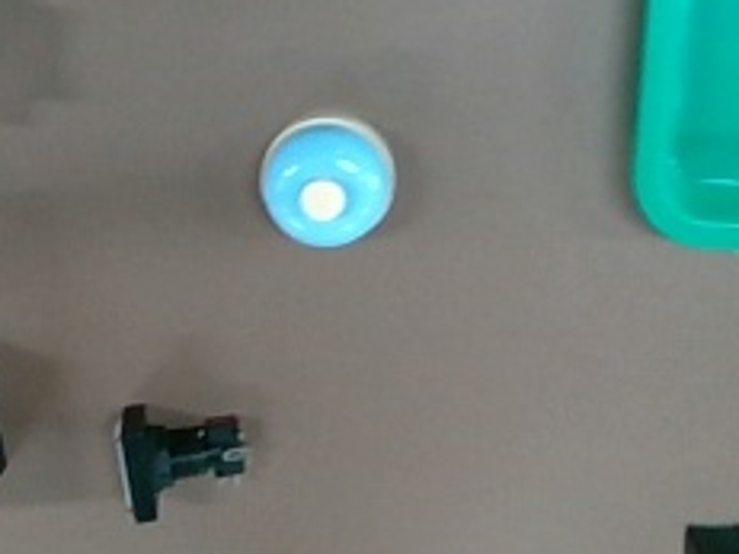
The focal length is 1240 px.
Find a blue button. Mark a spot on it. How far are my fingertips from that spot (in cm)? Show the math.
Where the fingertips would meet: at (319, 552), depth ≈ 16.4 cm
Blue button: at (324, 177), depth ≈ 57.2 cm
Ahead = object depth - fingertip depth = 57.2 - 16.4 = 40.8 cm
Right of the fingertips ≈ -2.4 cm
Down from the fingertips ≈ -2.4 cm
Straight-line distance = sqrt(ahead^2 + right^2 + down^2) = sqrt(40.8^2 + (-2.4)^2 + (-2.4)^2) = 40.9 cm
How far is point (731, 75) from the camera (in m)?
0.595
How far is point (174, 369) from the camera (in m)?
0.637
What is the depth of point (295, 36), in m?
0.596
